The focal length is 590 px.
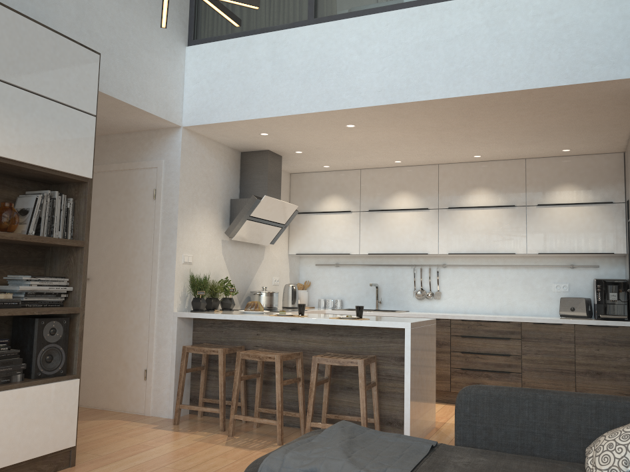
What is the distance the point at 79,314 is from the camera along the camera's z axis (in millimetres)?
3499

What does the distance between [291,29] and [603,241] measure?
3.43 m

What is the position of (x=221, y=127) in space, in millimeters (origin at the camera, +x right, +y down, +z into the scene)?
(-788, -914, 4964)

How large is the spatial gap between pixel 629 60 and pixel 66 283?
368 centimetres

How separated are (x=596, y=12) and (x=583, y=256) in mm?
2778

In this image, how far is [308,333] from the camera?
4574 mm

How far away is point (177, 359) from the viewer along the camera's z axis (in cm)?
481

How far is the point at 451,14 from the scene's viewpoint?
413 cm

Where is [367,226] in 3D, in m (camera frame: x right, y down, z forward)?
(0.57, -0.10, 6.43)

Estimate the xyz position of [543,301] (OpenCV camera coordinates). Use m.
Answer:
(2.30, 0.66, 5.94)

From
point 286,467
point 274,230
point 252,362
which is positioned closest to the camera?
point 286,467

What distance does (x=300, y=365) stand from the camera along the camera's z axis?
4334 millimetres

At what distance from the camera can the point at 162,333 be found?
15.9 feet

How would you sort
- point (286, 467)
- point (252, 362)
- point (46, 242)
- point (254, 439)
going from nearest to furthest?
point (286, 467), point (46, 242), point (254, 439), point (252, 362)

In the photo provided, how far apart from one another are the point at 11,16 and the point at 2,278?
4.71ft

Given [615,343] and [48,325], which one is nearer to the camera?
[48,325]

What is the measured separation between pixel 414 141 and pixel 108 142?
2.74 meters

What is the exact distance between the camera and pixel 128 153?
518 cm

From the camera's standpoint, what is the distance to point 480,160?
5950mm

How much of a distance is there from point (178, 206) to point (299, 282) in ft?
8.10

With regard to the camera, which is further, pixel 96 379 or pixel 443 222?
pixel 443 222

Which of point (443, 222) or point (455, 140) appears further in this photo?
point (443, 222)

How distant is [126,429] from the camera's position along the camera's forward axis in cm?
435
